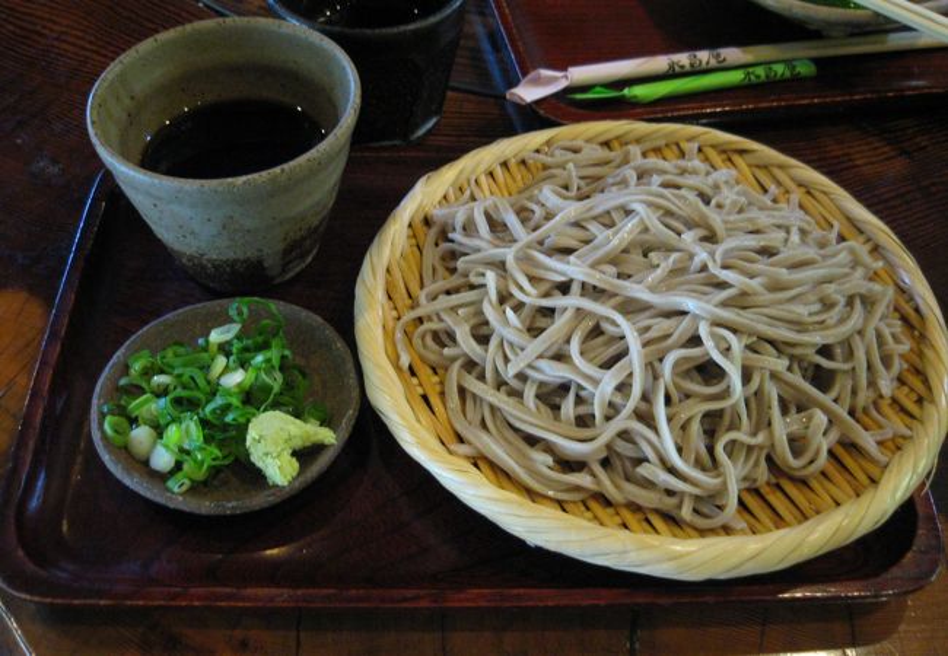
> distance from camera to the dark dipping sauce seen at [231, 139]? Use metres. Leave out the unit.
0.365
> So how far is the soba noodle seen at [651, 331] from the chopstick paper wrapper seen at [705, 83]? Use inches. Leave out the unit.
6.1
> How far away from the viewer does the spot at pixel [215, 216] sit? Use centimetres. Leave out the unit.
32.5
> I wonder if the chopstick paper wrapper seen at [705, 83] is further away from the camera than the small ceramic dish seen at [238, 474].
Yes
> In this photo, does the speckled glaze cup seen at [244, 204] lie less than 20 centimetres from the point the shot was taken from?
No
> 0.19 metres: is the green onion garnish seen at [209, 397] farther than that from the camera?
Yes
